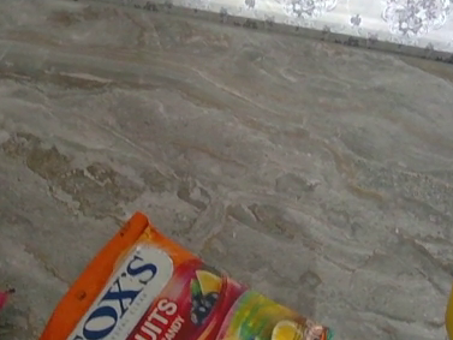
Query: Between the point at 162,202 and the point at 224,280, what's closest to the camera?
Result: The point at 224,280
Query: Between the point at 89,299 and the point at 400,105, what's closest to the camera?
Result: The point at 89,299
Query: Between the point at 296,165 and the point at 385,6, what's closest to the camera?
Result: The point at 296,165
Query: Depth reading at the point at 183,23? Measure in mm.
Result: Around 486 mm
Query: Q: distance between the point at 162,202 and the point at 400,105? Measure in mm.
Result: Around 249 mm
